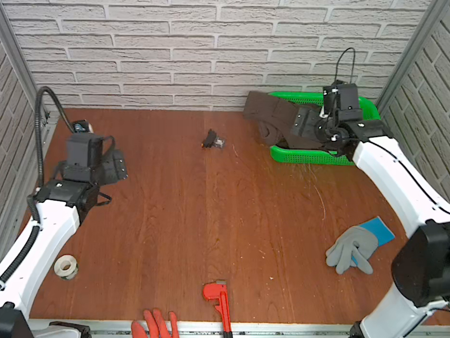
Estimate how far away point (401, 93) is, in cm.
114.9
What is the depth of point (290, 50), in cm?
109.2
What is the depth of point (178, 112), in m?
1.262
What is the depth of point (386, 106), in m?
1.220
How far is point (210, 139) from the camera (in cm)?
115.3
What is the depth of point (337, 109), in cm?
68.9
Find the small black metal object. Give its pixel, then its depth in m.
(211, 140), 1.147 m
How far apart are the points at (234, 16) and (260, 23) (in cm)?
8.3
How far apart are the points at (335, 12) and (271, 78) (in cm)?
27.6
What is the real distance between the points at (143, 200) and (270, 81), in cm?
58.2
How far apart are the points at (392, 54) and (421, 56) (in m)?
0.081
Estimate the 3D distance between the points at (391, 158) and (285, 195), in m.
0.495
